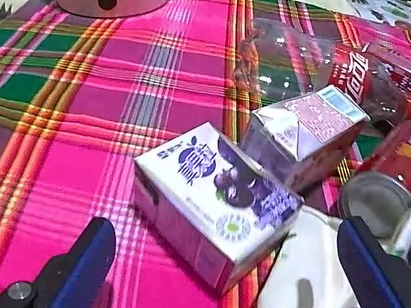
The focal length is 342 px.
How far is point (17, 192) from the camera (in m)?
0.163
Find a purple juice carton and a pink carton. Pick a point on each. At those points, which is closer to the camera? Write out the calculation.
Purple juice carton: pixel (214, 200), depth: about 14.6 cm
Pink carton: pixel (305, 133), depth: about 16.7 cm
Comparison: 14.6 < 16.7
Answer: purple juice carton
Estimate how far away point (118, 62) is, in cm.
27.1
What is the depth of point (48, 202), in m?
0.164
